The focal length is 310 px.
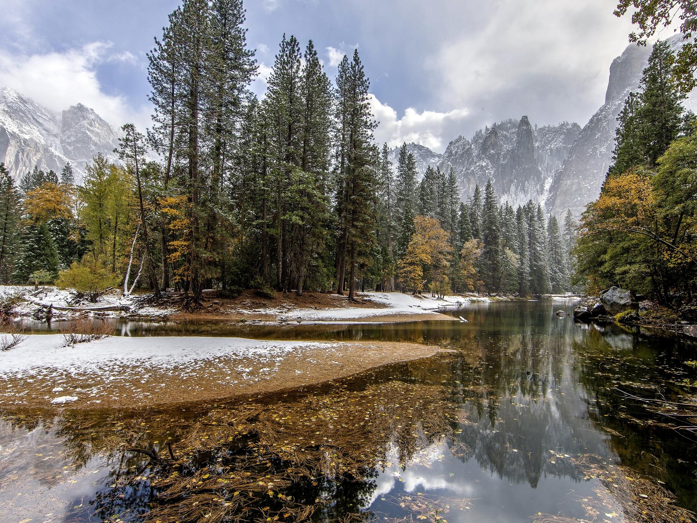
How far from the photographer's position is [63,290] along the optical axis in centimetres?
2385

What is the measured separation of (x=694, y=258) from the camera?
1610cm

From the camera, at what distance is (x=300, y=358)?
971 cm

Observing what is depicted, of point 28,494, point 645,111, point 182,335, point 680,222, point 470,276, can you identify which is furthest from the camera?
point 470,276

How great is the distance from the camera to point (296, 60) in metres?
25.7

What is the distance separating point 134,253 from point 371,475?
96.8 ft

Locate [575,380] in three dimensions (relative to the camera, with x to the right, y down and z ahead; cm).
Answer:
(643, 335, 867)

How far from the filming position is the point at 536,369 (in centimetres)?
982

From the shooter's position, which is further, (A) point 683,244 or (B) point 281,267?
(B) point 281,267

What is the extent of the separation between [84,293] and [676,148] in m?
36.9

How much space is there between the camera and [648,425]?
5721 mm

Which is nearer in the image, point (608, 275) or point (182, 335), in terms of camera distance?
point (182, 335)

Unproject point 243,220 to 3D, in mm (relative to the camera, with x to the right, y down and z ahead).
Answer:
(-8119, -3214, 24265)

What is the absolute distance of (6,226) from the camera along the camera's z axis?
36126 mm

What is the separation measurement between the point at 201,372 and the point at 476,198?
58.2 metres

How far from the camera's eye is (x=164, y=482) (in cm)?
360

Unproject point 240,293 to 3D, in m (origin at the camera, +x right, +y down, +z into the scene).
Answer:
(-8.14, 2.43, 23.67)

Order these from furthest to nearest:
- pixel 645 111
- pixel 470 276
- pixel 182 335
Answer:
pixel 470 276
pixel 645 111
pixel 182 335

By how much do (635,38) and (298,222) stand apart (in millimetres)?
19783

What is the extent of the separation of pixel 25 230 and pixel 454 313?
48.6m

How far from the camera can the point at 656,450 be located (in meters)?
4.85

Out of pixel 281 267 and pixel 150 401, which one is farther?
pixel 281 267

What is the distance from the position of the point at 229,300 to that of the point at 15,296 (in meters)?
12.3
